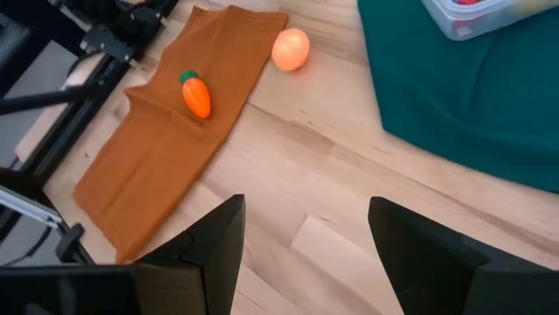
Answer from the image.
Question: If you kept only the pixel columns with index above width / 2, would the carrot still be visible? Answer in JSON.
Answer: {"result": "no"}

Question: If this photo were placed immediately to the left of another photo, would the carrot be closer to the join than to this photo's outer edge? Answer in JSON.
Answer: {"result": "no"}

